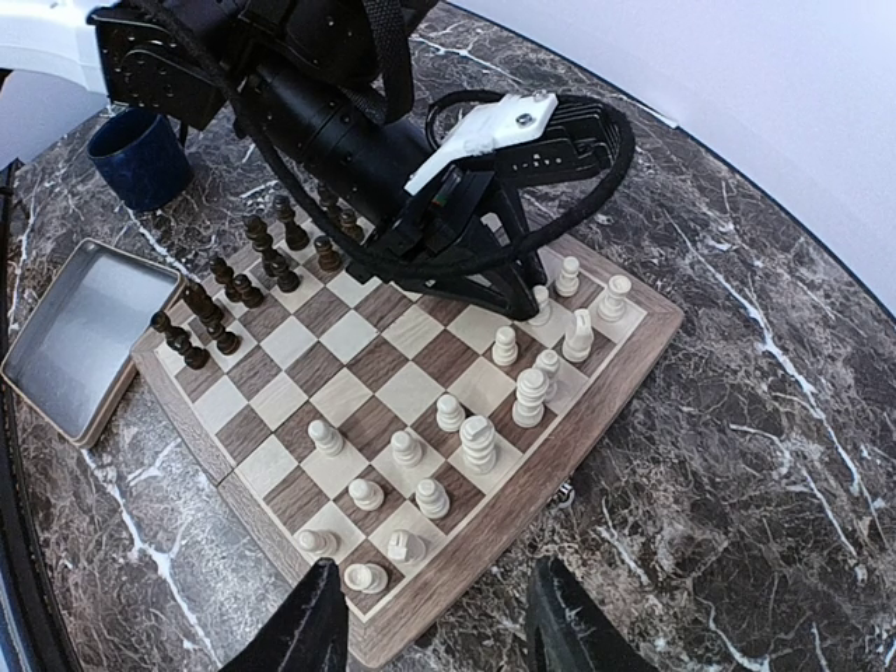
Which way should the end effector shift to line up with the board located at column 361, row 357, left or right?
For the board located at column 361, row 357, it's left.

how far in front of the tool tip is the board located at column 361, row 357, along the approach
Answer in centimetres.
I'd say 20.0 cm.

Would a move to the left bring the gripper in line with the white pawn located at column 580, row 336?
No.

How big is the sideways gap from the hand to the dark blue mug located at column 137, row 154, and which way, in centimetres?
Maybe 27.7 cm to the left.

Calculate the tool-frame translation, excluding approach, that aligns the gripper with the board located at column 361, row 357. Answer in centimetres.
The sideways and vertical offset from the gripper's axis to the board located at column 361, row 357 is 4.7 cm to the left and 5.2 cm down.

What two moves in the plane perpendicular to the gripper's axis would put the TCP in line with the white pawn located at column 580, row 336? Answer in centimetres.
Go 7.9 cm to the right and 2.3 cm down.

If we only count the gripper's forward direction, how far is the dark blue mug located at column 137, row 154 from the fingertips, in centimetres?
33.9 cm in the pointing direction.

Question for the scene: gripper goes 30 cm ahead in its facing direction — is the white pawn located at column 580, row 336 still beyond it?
No.

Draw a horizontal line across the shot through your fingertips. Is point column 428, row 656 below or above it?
In the shot, point column 428, row 656 is below the fingertips.

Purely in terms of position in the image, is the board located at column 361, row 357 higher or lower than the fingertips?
The board located at column 361, row 357 is higher in the image.

